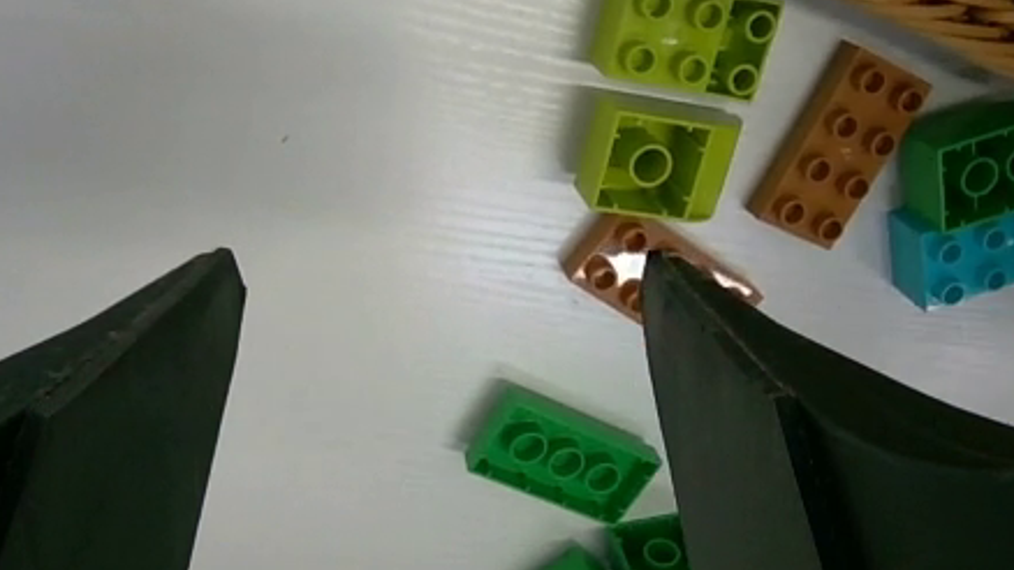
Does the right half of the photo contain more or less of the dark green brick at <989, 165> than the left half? more
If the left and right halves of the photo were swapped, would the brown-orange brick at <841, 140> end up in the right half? no
